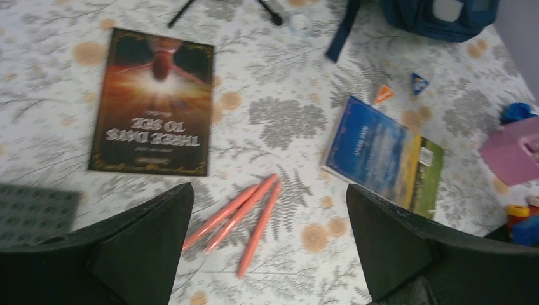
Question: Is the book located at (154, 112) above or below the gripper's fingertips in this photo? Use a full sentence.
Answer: The book located at (154, 112) appears above the gripper's fingertips in the photo.

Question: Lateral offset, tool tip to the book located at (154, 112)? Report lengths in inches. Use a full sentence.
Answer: Relative to the jaws, the side-to-side position of the book located at (154, 112) is 6.2 inches to the left.

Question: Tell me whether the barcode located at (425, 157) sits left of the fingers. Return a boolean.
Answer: false

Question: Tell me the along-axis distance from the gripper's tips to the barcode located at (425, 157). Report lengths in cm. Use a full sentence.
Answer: The fingertips would draw level with the barcode located at (425, 157) after a forward move of 22.5 centimeters.

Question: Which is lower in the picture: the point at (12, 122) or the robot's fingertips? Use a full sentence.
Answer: In the picture, the robot's fingertips appear lower than the point at (12, 122).

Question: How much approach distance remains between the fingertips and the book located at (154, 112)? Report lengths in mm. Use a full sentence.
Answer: The fingertips would draw level with the book located at (154, 112) after a forward move of 201 millimeters.

